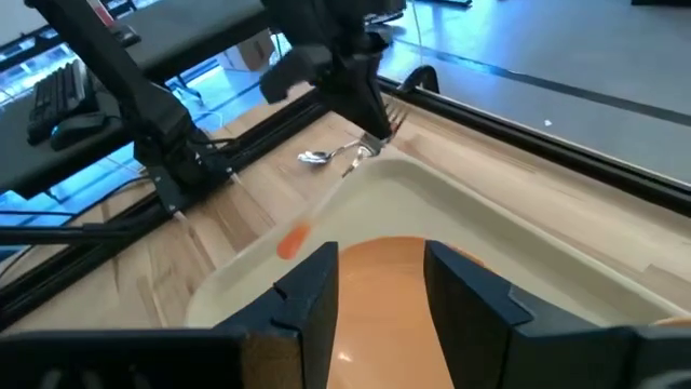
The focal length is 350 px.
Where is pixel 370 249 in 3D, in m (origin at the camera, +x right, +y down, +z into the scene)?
(0.021, 0.059, 0.387)

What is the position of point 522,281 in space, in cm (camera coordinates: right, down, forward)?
(16.9, 8.5, 34.8)

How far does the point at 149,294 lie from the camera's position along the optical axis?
0.47 m

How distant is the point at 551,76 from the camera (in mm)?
2054

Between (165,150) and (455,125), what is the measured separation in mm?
437

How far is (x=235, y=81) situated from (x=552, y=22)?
8.434 ft

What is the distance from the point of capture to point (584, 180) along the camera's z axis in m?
0.41

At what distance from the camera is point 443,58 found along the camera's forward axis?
2.52 meters

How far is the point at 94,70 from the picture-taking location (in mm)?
436

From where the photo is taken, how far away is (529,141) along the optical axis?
0.46 metres

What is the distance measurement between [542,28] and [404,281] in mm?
2728

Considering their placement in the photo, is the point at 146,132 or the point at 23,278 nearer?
the point at 146,132

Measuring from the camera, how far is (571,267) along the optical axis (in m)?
0.33

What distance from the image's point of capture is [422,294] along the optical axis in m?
0.36

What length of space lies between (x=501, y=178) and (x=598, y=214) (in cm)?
11.2

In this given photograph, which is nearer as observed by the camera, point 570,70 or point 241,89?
point 570,70

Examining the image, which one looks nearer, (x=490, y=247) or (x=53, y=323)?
(x=490, y=247)
